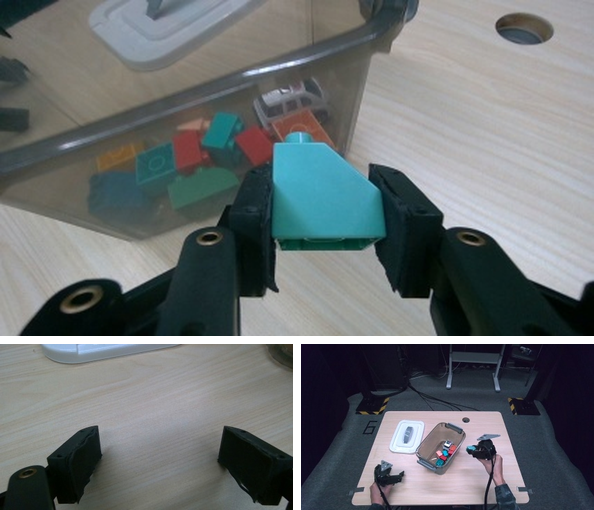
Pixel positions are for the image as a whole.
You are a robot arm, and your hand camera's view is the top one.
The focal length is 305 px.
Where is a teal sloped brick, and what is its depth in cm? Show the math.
Pixel: (322, 195)
Endpoints: (274, 191), (380, 191)
Span in the image = 380 - 274 = 106 px
Actual span: about 3.2 cm
Depth = focal length * actual span / span in the image = 305 * 3.2 / 106 = 9.2 cm
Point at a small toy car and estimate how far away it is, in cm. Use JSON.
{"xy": [291, 98], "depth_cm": 14.8}
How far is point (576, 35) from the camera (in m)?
0.284
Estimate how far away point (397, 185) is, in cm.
8.9
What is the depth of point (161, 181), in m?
0.167
